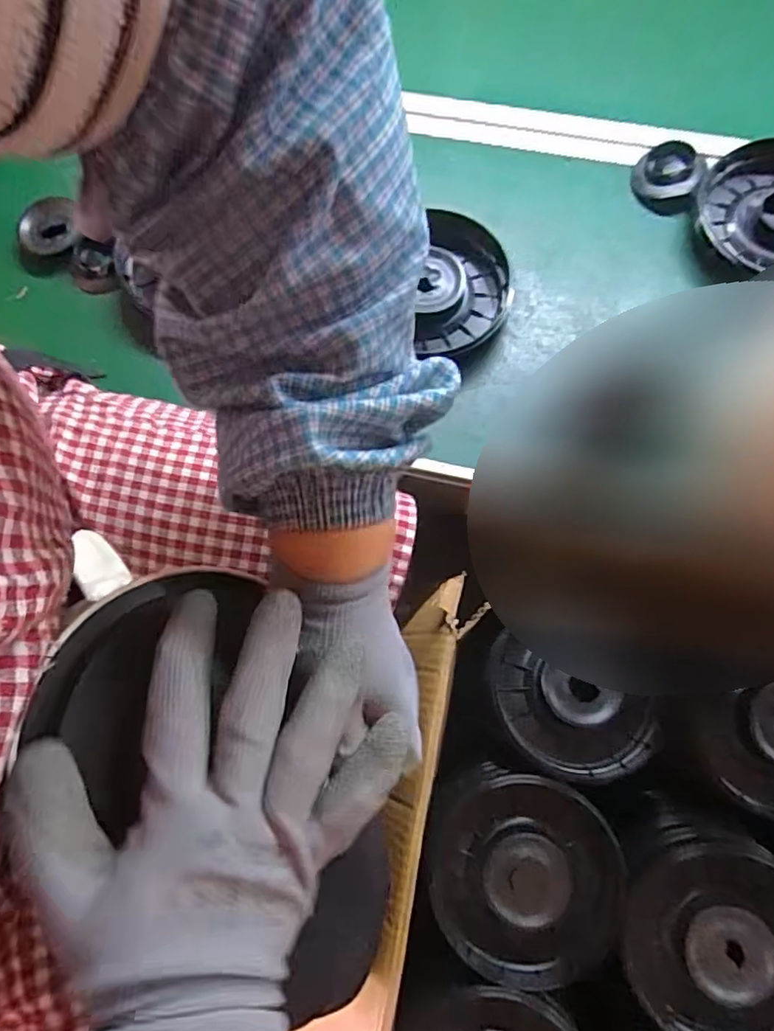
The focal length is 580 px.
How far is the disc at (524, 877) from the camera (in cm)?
42.2
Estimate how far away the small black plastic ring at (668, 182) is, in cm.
48.9
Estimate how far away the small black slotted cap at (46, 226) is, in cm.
48.8
